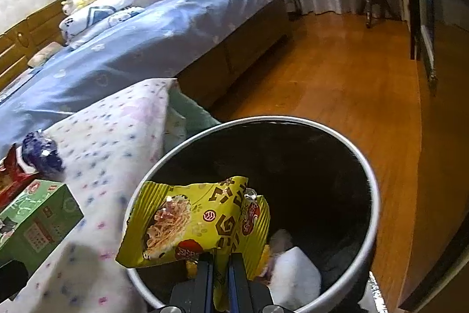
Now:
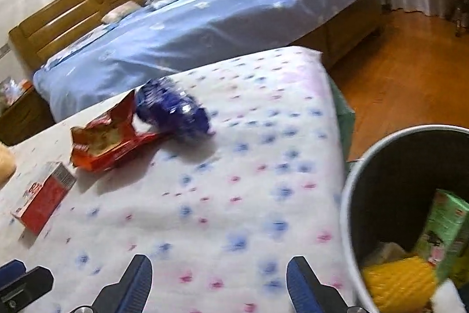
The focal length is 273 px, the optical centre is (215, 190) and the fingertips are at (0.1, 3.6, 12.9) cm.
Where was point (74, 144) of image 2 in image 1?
out of view
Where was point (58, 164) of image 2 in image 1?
out of view
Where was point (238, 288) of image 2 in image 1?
[56, 264]
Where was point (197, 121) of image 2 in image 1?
[49, 161]
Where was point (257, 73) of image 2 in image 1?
[108, 111]
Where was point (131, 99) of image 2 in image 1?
[14, 151]
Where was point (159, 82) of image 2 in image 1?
[33, 134]
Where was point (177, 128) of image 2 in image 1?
[40, 168]
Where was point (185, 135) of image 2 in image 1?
[46, 172]
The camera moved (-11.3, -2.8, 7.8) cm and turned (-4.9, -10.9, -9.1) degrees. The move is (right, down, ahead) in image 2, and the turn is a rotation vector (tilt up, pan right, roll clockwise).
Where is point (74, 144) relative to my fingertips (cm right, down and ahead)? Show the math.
Match in image 1: out of view, so can't triangulate
Estimated depth ≈ 27.6 cm
Right of the camera ≈ -16.1 cm
Down from the camera ≈ -5.2 cm
Offset = (right, down, depth) − fingertips = (-16.1, -5.2, 27.6) − (0.1, 3.6, 12.9) = (-16.2, -8.8, 14.7) cm
Between the fingers? no
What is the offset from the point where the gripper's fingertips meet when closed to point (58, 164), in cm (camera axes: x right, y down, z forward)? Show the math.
Match in image 1: out of view, so can't triangulate
Estimated depth ≈ 28.2 cm
Right of the camera ≈ -18.5 cm
Down from the camera ≈ -3.1 cm
Offset = (right, down, depth) − fingertips = (-18.5, -3.1, 28.2) − (0.1, 3.6, 12.9) = (-18.6, -6.7, 15.3) cm
Between the fingers? no
